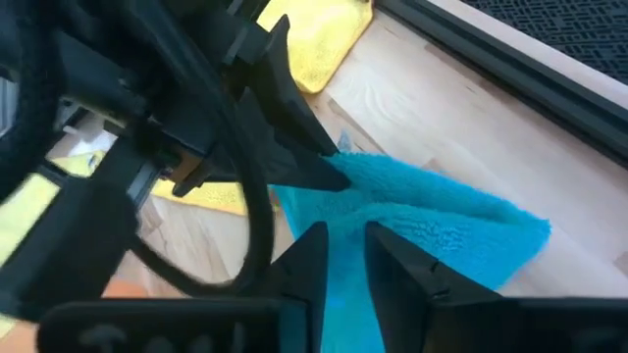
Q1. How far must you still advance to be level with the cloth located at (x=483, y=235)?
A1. Roughly 39 mm.

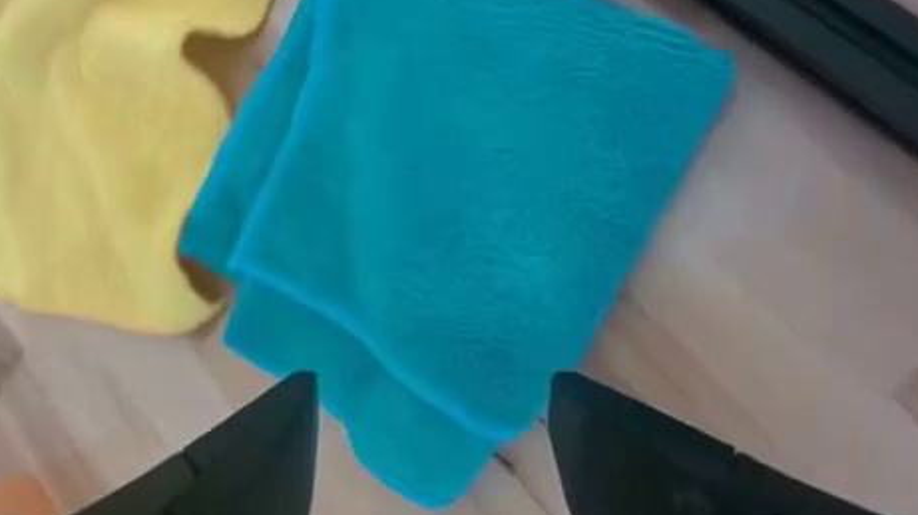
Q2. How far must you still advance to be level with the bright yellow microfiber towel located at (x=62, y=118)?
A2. Roughly 232 mm.

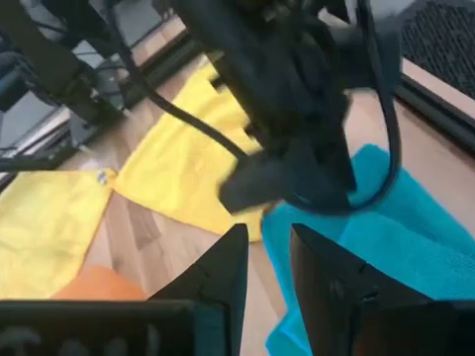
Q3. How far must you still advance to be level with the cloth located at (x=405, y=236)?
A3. Roughly 135 mm.

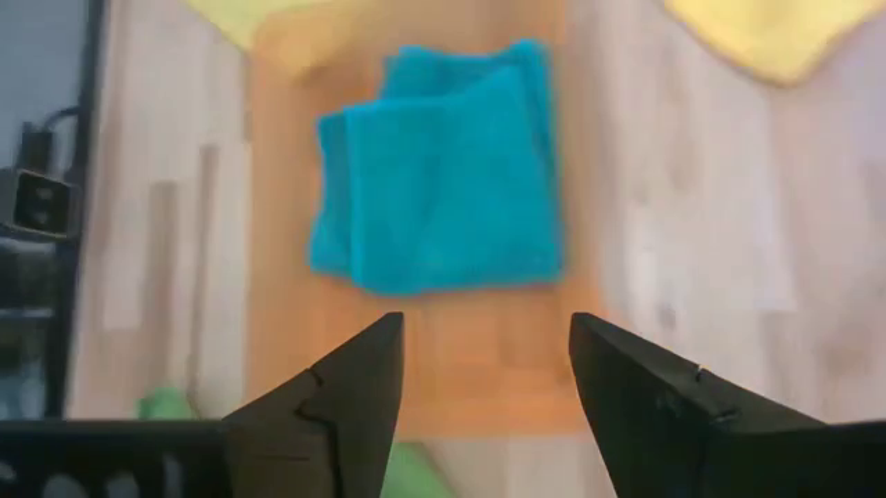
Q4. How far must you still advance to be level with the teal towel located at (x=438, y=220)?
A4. Roughly 178 mm.

